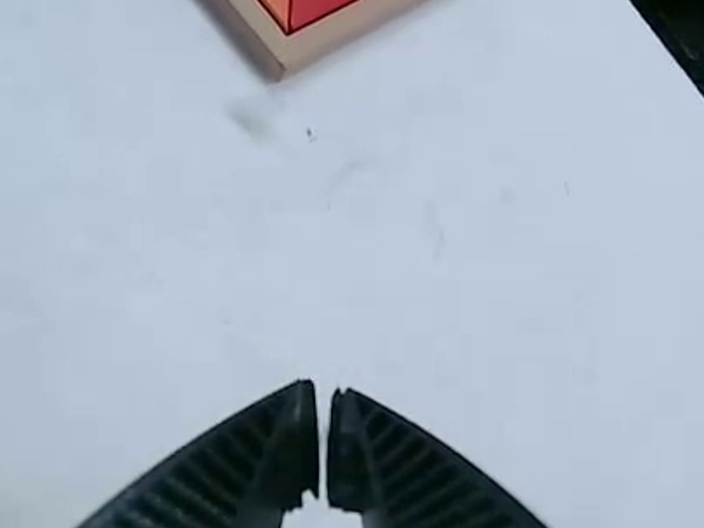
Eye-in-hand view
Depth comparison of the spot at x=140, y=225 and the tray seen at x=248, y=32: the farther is the tray seen at x=248, y=32.
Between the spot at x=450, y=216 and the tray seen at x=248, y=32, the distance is 9 centimetres.
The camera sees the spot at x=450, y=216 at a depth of 28 centimetres.
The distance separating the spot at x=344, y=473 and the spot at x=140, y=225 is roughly 13 centimetres.
